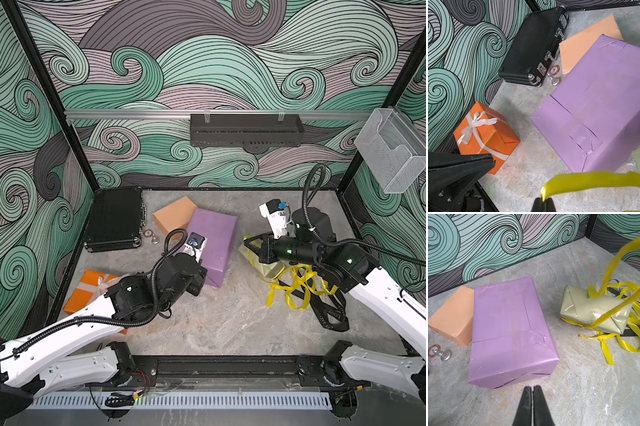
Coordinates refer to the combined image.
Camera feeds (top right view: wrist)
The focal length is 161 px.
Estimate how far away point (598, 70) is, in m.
0.317
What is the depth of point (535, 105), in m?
0.550
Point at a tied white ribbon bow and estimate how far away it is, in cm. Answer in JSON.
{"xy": [475, 124], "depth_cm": 49.8}
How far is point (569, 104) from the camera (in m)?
0.321
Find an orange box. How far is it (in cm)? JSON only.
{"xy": [490, 144], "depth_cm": 45.8}
